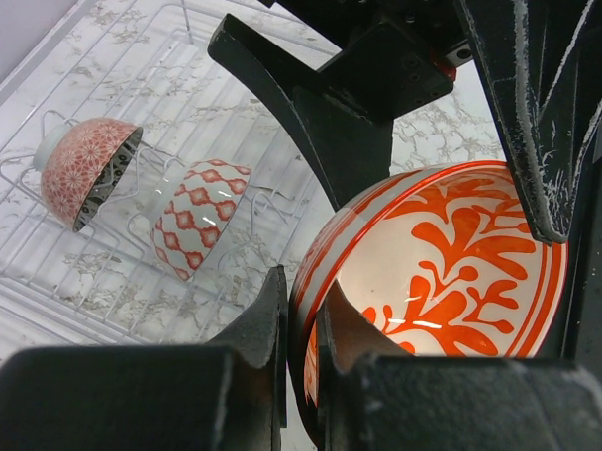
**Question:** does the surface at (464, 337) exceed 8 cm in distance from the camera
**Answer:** Yes.

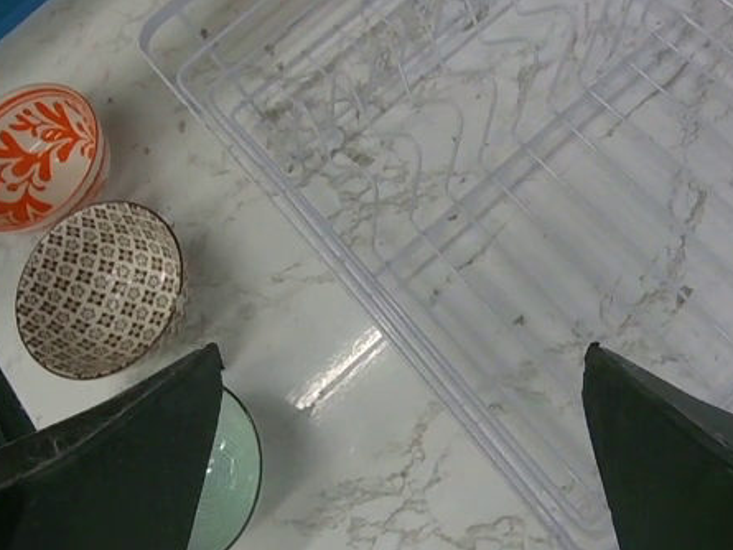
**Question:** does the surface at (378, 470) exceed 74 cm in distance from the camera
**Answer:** No.

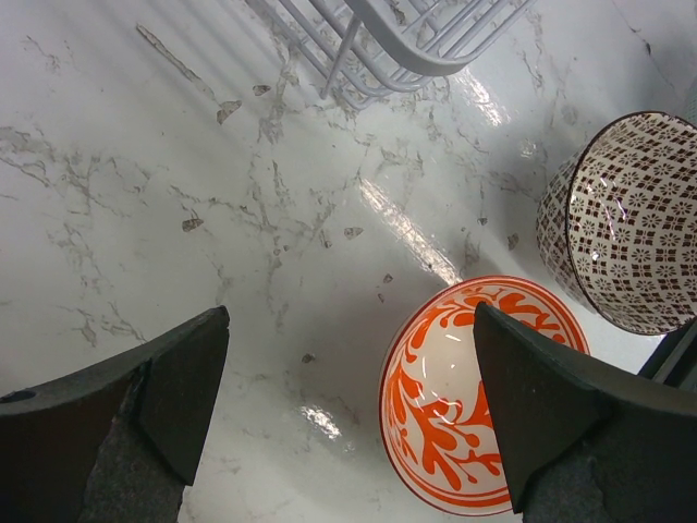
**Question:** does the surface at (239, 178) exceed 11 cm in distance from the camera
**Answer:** Yes.

